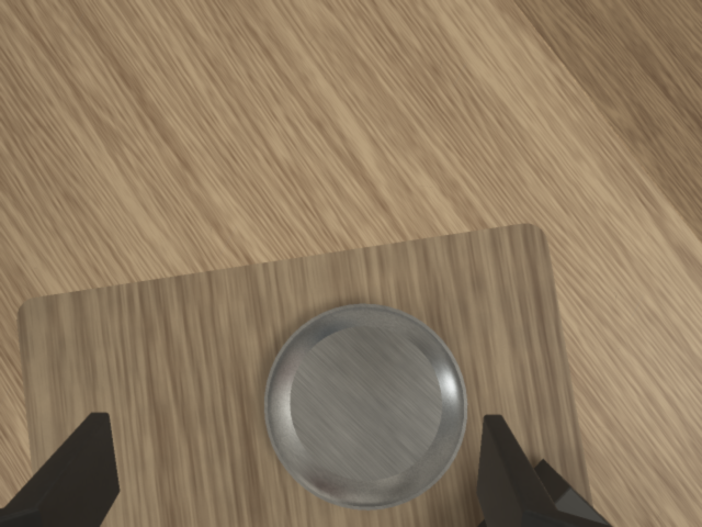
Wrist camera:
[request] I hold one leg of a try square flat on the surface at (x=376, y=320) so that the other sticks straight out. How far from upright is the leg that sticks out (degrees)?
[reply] Approximately 34 degrees.
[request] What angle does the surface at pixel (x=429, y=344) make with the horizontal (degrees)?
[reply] Approximately 37 degrees.
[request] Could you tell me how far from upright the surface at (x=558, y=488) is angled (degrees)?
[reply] Approximately 0 degrees.
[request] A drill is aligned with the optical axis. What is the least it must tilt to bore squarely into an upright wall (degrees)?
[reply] Approximately 85 degrees.
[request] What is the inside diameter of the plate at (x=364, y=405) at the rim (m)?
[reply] Approximately 0.149 meters.
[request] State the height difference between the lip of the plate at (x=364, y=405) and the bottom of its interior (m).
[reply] Approximately 0.012 meters.
